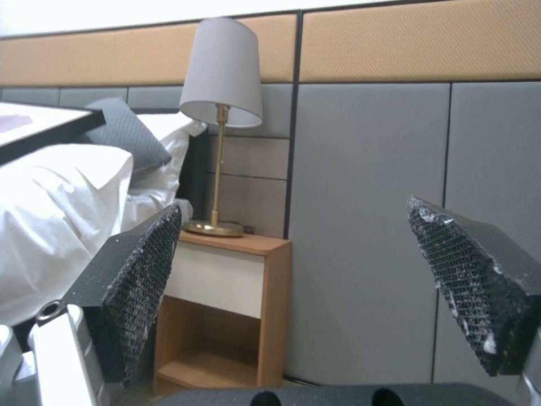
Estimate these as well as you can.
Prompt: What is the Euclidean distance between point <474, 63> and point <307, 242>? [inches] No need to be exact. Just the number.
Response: 30

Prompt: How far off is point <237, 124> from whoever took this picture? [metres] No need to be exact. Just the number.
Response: 1.11

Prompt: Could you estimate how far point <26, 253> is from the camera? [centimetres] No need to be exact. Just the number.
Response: 52

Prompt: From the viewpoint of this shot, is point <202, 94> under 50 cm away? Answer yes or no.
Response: No.

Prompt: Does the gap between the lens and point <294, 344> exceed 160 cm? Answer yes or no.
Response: No.

